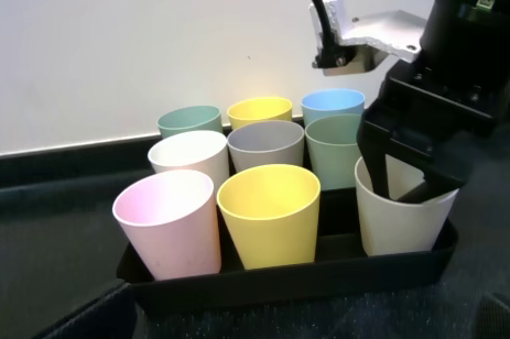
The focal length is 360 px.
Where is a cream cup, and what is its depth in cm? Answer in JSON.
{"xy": [403, 220], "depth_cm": 25.1}
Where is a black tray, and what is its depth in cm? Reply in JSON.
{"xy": [293, 277], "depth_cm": 26.4}
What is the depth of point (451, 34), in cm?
18.3
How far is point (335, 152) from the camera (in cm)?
32.9
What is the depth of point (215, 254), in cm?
28.8
